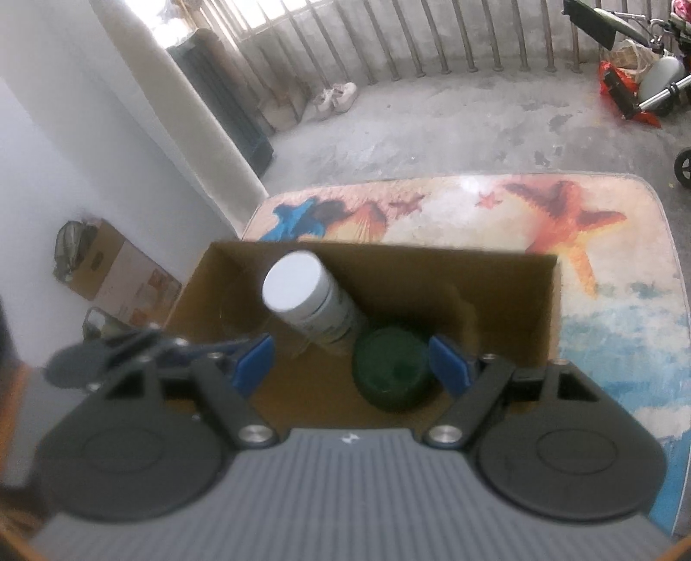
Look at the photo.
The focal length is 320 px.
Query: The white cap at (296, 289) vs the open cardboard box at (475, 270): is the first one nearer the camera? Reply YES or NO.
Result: NO
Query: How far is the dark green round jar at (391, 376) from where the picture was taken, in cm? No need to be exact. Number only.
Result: 26
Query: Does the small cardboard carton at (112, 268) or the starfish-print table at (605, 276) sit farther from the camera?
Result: small cardboard carton
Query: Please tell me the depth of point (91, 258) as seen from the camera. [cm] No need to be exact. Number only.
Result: 100
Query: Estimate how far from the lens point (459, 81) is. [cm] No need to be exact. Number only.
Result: 162
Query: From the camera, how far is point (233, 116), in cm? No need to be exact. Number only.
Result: 143
